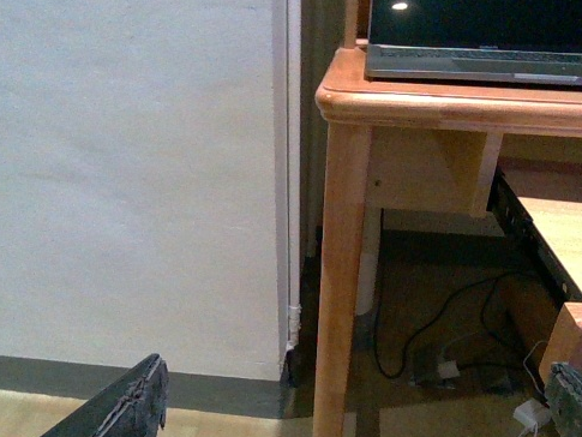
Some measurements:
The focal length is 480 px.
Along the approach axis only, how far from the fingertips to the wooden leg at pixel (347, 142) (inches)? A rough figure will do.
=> 13 in
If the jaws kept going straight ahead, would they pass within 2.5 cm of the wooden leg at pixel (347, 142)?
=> no
